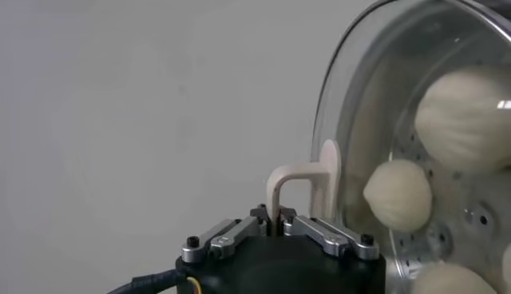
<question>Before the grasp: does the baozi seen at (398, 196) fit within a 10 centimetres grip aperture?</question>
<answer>Yes.</answer>
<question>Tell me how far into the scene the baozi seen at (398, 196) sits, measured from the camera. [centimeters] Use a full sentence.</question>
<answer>The image puts the baozi seen at (398, 196) at a depth of 26.4 centimetres.</answer>
